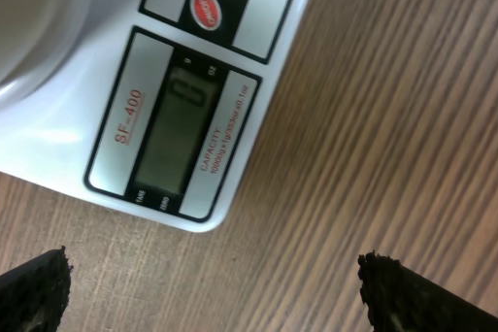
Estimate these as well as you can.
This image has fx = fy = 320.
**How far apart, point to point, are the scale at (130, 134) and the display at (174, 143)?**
1.8 cm

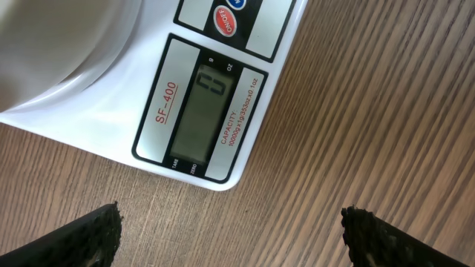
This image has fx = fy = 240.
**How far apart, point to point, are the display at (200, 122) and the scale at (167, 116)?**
1.8 cm

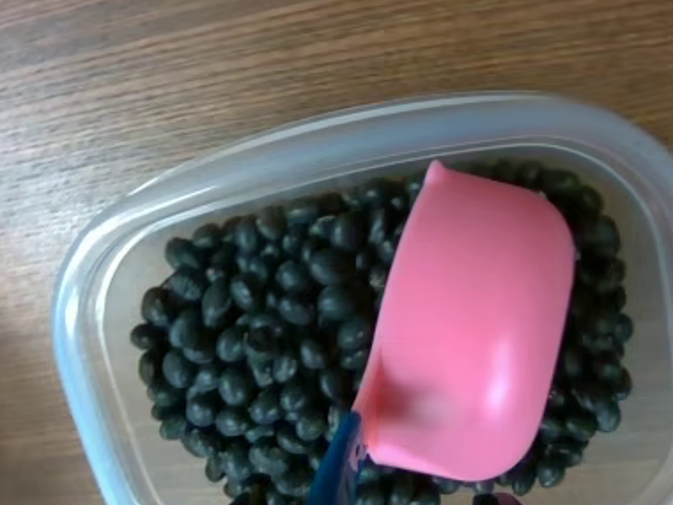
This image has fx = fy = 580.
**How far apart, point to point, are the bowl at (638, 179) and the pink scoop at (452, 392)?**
6.0 cm

